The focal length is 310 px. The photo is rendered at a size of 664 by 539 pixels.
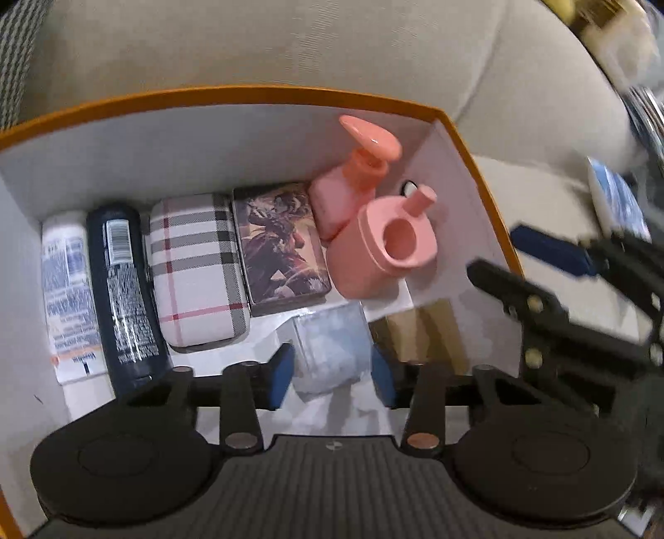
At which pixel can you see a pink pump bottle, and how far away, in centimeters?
(353,183), 19.4 centimeters

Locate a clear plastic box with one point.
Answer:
(328, 348)

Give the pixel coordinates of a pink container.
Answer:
(386, 249)

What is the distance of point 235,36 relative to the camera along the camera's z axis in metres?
0.193

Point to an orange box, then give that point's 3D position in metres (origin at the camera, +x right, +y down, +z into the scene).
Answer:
(266, 92), at (-0.033, -0.093, 0.133)

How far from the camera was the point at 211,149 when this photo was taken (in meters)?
0.161

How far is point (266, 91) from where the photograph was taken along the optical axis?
0.436 feet

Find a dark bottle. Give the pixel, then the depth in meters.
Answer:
(123, 290), 0.151 meters

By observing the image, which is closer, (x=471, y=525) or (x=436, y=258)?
(x=471, y=525)

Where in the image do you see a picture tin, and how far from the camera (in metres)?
[278,245], 0.206 metres

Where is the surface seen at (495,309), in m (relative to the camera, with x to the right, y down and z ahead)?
(0.106, 0.021, 0.181)

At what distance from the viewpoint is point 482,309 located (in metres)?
0.192

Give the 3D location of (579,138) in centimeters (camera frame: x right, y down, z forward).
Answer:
(53.5, -30.2, 45.9)

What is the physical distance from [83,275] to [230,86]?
0.145m

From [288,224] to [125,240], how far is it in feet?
0.366

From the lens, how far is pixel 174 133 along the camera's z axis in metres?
0.137

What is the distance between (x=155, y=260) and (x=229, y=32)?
7.75 inches

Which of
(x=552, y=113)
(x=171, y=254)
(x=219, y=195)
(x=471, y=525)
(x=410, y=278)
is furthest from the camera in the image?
(x=552, y=113)

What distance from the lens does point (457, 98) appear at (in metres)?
0.330

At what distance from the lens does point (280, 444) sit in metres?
0.060

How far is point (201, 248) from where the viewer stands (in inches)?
7.39

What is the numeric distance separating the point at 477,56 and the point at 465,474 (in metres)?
0.417

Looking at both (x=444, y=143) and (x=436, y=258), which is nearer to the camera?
(x=444, y=143)
